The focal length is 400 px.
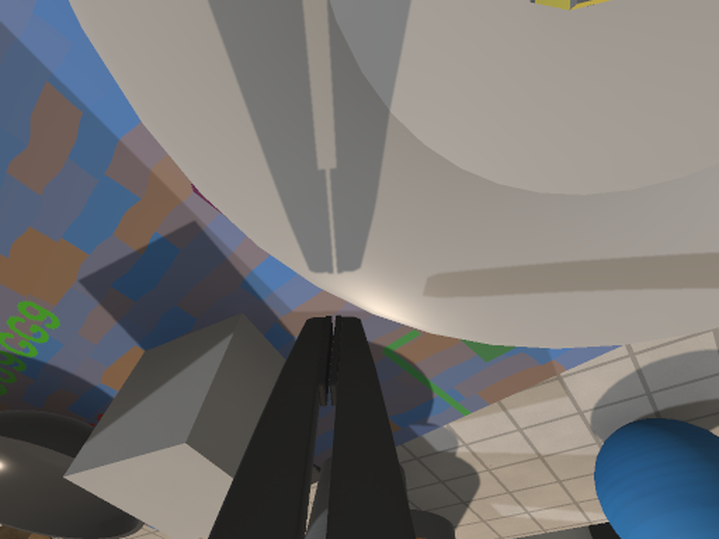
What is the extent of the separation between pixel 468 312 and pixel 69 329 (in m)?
0.161

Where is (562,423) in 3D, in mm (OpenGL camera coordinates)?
(94, -71, -185)

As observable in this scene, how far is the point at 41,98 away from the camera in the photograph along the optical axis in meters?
0.111

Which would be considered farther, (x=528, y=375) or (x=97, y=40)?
(x=528, y=375)

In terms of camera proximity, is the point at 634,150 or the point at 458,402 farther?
the point at 458,402

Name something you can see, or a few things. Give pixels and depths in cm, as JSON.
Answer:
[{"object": "bowl", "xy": [44, 484], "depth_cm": 23.4}, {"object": "block", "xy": [181, 427], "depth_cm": 11.8}, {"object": "ball", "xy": [660, 480], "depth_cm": 14.4}]

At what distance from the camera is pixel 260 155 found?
10.4 cm

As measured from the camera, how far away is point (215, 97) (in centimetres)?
9.6

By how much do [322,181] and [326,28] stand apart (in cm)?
3.6

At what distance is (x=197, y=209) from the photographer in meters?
0.129

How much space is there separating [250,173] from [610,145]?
9.5cm

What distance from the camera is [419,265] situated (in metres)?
0.122

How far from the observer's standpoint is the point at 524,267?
0.122 m

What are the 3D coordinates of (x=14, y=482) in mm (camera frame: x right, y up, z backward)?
(-196, -121, -228)

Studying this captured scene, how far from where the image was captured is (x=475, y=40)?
9.3 cm

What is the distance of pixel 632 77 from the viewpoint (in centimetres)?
9.5

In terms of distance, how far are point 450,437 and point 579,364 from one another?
0.073 m

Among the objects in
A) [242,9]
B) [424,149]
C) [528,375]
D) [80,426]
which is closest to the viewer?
[242,9]
